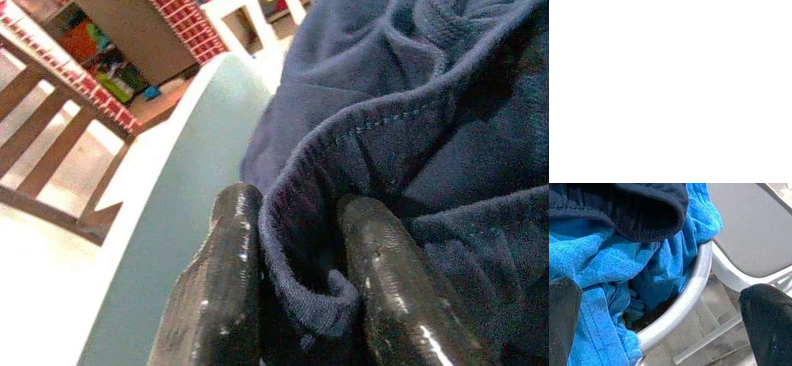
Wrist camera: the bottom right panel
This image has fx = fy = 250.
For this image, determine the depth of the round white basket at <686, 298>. The depth is 214mm.
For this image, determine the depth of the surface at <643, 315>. The depth is 226mm.
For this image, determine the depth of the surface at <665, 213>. The depth is 171mm.
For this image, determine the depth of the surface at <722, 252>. The depth is 515mm.
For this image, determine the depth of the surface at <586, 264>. The depth is 147mm.
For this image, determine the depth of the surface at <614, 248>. The depth is 162mm.
